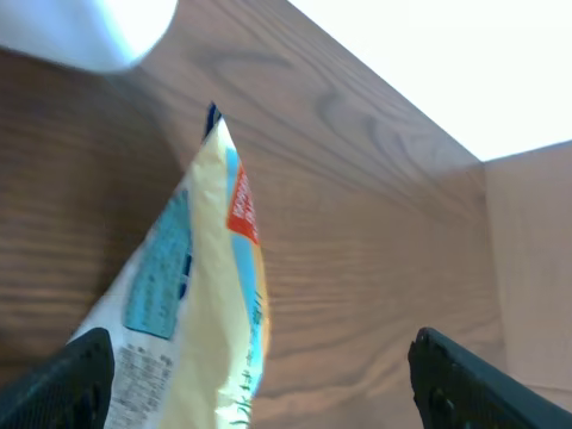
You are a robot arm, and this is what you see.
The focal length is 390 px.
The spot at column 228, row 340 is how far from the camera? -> Roughly 12.6 cm.
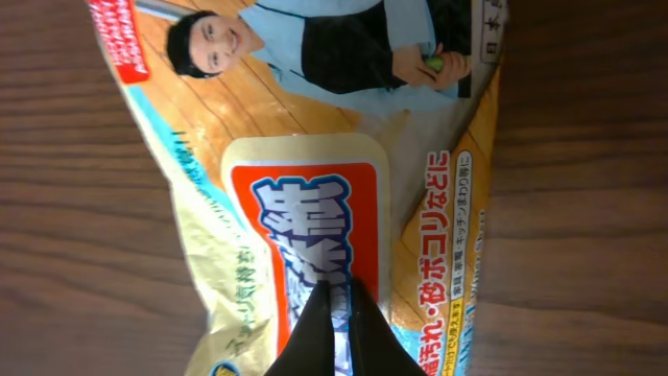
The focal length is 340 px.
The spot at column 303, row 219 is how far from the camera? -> Roughly 9.1 cm.
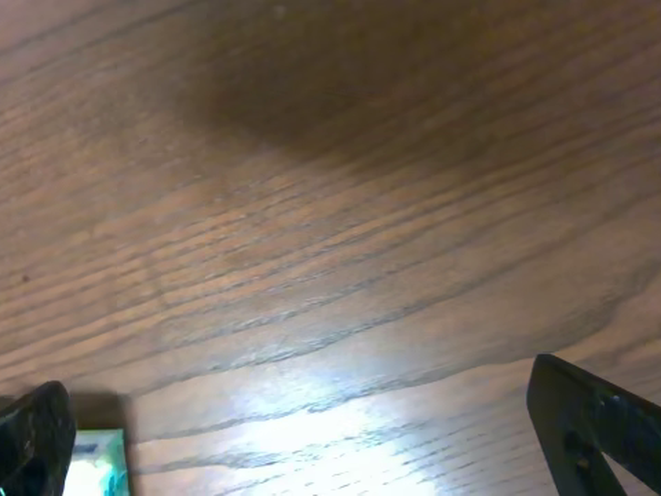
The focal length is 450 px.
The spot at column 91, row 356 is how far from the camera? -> Roughly 18.8 cm.
